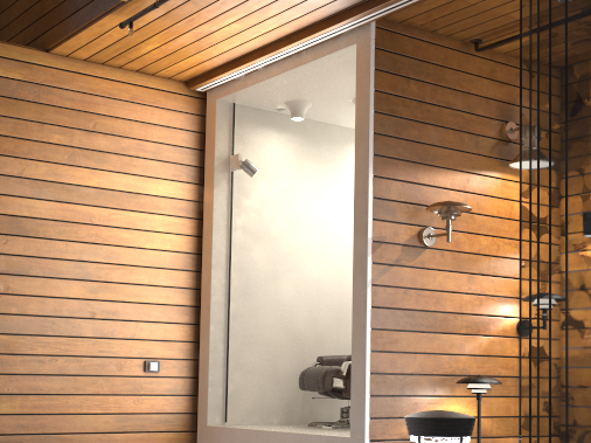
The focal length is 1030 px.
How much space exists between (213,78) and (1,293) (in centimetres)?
216

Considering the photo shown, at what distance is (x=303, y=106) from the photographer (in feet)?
26.1

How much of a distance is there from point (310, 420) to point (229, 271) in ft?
4.49

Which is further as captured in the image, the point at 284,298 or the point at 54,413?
the point at 284,298

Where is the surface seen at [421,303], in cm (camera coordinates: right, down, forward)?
(79, 51, 645)

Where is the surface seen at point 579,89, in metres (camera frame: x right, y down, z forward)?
(1.04, -0.48, 3.78)

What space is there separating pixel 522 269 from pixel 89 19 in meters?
4.01

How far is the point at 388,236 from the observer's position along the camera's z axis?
6365mm

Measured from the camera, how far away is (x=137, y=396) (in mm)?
7510

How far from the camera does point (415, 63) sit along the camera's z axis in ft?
21.8

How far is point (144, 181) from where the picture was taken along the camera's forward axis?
7756 millimetres

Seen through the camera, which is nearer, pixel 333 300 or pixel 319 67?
pixel 319 67

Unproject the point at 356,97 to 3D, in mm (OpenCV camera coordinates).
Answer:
(385, -769, 6513)

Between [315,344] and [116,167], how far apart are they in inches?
82.2

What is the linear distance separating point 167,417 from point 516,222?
2.91 m

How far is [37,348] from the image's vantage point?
7138mm

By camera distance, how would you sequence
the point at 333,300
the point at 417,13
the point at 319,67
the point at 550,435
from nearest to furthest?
the point at 550,435 < the point at 417,13 < the point at 319,67 < the point at 333,300

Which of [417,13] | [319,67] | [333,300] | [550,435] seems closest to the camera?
[550,435]

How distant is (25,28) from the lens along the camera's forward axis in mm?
7853

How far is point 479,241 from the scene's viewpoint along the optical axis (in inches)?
268

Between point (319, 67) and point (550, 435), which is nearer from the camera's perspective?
point (550, 435)

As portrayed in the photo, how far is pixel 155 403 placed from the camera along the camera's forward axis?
7.59 m

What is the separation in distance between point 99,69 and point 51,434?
2.62 metres
